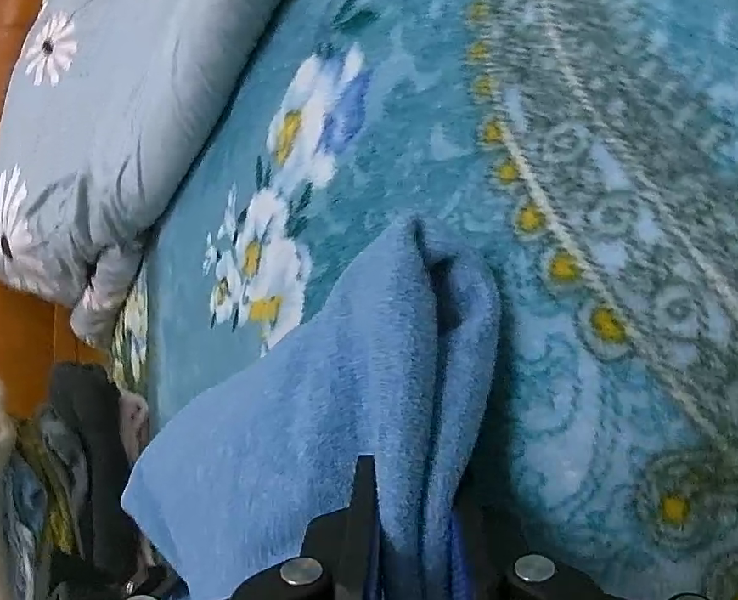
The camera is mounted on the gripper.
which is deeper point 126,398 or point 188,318 Point 126,398 is the more distant one.
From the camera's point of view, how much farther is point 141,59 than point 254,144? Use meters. 0.289 m more distance.
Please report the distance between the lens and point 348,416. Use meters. The depth is 0.128 m.
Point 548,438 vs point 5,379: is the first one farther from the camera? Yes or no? no
